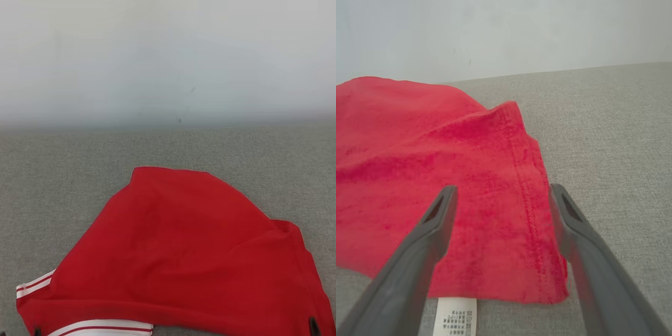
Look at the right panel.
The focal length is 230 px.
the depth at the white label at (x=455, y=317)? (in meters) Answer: I'd say 0.13 meters.
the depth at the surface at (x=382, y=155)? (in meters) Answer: I'd say 0.23 meters.
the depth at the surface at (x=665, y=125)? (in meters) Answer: I'd say 0.24 meters.
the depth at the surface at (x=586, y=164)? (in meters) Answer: I'd say 0.20 meters.
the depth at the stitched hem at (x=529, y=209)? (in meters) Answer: I'd say 0.17 meters.
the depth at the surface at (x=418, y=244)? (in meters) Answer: I'd say 0.08 meters.
